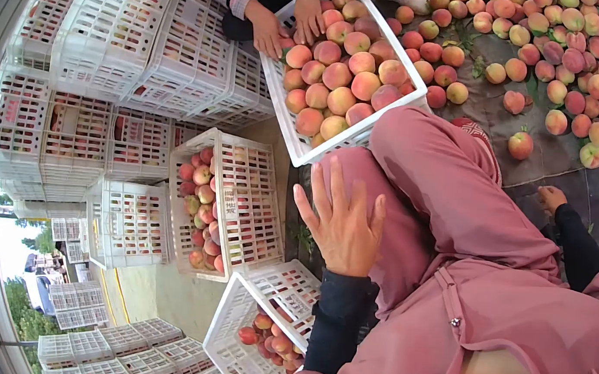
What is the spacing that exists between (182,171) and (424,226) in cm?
91.4

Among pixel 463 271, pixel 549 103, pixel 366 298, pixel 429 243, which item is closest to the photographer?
pixel 463 271

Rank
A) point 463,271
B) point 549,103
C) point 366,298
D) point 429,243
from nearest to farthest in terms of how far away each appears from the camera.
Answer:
point 463,271 → point 366,298 → point 429,243 → point 549,103

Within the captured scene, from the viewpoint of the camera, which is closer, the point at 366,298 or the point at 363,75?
the point at 366,298

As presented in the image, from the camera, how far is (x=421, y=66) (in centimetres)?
63.8

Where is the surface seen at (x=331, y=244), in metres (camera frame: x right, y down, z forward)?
(0.039, 0.074, 0.334)

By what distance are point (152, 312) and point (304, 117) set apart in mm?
2094

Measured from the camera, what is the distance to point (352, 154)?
401 mm

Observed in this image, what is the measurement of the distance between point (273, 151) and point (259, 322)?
2.240 ft

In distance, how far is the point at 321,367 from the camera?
34.1 centimetres

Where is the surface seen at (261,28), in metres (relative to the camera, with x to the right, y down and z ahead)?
(-0.129, -0.446, 0.660)

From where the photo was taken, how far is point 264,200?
39.26 inches

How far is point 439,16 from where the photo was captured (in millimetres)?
638

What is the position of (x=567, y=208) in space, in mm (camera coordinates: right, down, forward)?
(520, 52, 321)

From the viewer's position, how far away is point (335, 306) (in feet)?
1.090

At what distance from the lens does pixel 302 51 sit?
68.4 centimetres

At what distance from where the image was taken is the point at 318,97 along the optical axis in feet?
2.073

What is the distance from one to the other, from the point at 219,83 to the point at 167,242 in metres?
0.659

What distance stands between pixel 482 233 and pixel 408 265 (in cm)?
13.4

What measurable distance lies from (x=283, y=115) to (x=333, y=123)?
13.7 centimetres

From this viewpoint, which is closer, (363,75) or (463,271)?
(463,271)

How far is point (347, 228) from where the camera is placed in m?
0.323

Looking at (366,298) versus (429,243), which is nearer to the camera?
(366,298)
